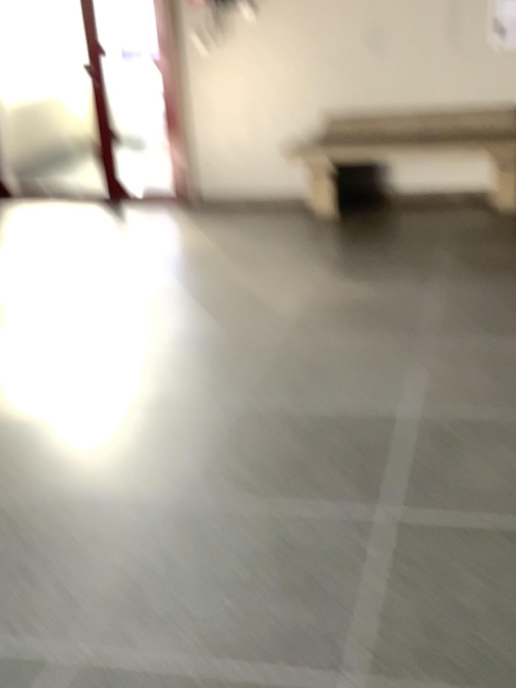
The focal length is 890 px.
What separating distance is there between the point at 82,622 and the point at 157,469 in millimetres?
782

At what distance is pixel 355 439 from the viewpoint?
3081mm

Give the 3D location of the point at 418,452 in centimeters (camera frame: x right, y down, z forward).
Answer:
(53, 36, 296)

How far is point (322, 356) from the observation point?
12.5ft

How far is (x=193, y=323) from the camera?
431 centimetres

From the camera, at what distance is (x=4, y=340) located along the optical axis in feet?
14.3

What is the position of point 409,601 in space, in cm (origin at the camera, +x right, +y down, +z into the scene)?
(38, 65, 226)

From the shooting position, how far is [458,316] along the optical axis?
162 inches

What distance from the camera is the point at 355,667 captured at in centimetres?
205

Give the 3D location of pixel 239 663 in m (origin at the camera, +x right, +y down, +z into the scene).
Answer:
(-0.04, 0.75, 2.10)

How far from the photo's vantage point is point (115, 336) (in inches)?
168

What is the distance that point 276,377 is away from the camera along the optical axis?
143 inches

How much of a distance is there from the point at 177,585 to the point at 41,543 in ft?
1.63

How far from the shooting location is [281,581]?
2.39 meters
